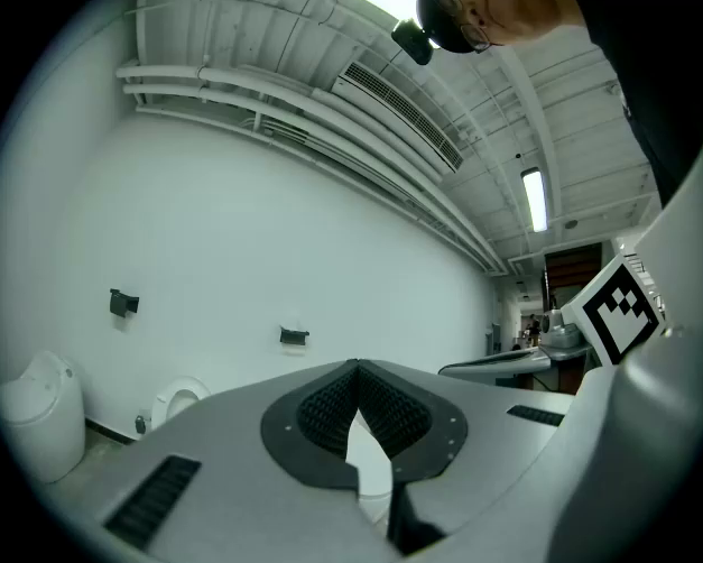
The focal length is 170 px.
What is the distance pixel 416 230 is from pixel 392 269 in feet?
2.438

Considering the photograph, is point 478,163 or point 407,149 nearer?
point 407,149

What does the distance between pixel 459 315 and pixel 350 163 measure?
254.8 centimetres

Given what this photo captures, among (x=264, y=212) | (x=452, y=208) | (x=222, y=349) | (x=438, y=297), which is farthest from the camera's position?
(x=438, y=297)

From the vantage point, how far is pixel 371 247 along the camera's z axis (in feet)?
5.232

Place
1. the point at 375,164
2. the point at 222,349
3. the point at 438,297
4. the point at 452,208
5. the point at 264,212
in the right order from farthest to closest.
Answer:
the point at 438,297
the point at 452,208
the point at 375,164
the point at 264,212
the point at 222,349

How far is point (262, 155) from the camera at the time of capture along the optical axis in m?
1.147

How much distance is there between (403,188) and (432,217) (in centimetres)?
65.0

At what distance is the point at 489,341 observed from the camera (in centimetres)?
293.7

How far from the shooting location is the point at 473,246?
2.218 m

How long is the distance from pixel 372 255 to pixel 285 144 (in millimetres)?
1334

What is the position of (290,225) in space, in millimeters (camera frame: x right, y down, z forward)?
(-462, -424, 1219)

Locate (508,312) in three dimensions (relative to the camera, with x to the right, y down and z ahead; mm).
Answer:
(3866, 764, 3223)

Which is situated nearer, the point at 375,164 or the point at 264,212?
the point at 264,212

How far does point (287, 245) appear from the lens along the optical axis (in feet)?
3.901

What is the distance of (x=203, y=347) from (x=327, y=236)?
1199mm

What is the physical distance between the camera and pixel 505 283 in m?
3.396

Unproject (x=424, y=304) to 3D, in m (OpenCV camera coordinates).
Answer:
(0.866, 0.274, 1.902)

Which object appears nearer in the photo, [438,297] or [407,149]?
[407,149]

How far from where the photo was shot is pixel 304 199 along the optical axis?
130.2 cm

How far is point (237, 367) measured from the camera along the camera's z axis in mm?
901

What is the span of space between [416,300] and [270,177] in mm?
1862

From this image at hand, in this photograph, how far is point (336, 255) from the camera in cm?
138.9
